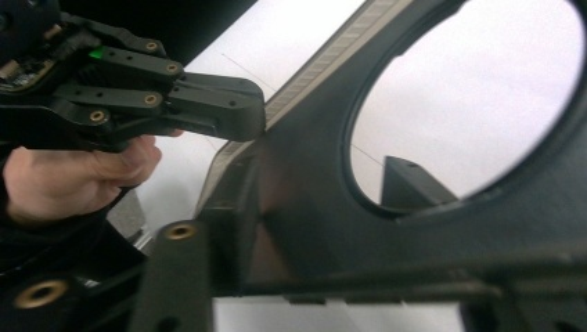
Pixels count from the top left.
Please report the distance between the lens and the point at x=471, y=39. 25 centimetres
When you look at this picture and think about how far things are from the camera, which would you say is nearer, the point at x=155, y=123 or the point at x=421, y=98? the point at x=155, y=123
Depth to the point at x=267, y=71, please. 36 centimetres
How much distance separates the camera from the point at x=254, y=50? 40 centimetres
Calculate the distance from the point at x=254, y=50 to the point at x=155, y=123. 30 centimetres
